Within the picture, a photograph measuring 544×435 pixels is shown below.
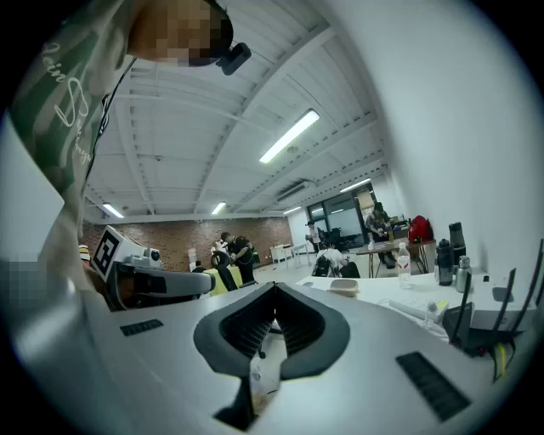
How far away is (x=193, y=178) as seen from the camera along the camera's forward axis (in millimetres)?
2714

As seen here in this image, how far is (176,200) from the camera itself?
11.281 feet

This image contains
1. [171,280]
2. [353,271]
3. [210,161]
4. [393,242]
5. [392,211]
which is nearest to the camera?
[171,280]

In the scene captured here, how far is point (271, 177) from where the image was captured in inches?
138.00

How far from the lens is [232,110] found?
1405mm

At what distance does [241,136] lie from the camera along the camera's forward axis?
6.217ft

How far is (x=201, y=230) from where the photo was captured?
453.5cm

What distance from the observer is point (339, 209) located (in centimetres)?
510.9

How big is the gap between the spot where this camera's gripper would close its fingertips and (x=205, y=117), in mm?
2219

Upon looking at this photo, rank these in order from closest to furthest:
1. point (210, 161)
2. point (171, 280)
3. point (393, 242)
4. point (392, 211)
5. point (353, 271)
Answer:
point (171, 280)
point (393, 242)
point (353, 271)
point (210, 161)
point (392, 211)

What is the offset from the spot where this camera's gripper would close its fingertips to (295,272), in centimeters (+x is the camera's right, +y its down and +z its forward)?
(65.0, 159.9, 384.8)

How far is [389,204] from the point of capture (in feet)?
11.974

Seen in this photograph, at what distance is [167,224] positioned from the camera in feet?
12.516

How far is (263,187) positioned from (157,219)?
386.2 cm

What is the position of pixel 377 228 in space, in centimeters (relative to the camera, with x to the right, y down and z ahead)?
(222.6, 17.4, 236.9)

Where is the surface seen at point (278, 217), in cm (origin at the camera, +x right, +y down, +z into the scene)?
(14.6, -14.2, 612.1)

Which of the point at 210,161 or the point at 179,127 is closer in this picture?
the point at 179,127

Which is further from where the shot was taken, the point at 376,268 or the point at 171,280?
the point at 376,268

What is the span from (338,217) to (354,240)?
1.150m

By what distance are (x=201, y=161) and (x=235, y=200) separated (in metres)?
2.335

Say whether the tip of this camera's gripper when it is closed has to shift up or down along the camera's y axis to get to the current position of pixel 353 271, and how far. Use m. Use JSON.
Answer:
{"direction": "down", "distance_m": 0.781}

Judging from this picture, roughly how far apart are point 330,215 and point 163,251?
6.656 metres

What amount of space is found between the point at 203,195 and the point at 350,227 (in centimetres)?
547.0

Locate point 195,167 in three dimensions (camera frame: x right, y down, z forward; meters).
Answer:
(-1.696, -1.138, 2.387)

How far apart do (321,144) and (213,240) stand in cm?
474.8

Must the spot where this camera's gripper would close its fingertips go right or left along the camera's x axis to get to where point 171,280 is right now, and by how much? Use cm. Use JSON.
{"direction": "left", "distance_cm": 10.8}

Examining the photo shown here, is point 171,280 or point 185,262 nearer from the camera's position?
point 171,280
